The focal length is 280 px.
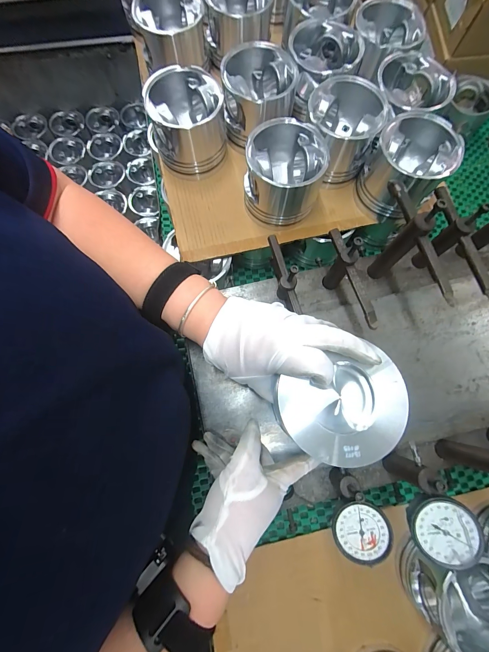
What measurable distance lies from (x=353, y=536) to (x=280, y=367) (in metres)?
0.192

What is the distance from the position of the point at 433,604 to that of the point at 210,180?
68.9 cm

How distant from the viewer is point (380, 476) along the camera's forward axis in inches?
12.95

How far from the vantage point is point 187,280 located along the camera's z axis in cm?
27.8

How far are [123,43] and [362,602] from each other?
141.8cm

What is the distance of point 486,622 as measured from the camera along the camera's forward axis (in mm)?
364

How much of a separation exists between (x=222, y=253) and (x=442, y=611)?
53.8cm

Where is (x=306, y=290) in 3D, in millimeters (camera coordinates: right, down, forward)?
(86, -49, 386)

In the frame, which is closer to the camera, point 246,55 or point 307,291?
point 307,291

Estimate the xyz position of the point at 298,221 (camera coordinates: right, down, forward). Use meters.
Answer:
(0.085, -0.166, 0.444)

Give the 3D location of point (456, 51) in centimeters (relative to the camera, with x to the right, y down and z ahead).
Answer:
(43.3, -55.9, 56.9)

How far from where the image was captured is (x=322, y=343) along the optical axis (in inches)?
9.47

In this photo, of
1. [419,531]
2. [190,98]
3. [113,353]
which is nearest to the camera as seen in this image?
[113,353]

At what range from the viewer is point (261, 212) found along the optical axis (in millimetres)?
429

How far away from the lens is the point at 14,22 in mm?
857

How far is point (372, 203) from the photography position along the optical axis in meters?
0.453

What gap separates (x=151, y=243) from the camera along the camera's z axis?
0.294 m

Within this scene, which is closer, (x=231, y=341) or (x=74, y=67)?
(x=231, y=341)

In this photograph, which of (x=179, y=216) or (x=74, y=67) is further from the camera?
(x=74, y=67)

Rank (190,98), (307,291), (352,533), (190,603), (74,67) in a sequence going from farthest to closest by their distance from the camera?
(74,67)
(190,98)
(307,291)
(352,533)
(190,603)

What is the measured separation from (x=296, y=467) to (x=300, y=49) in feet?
2.079

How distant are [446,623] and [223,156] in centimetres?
70.5

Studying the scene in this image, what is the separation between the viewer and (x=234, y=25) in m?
0.453
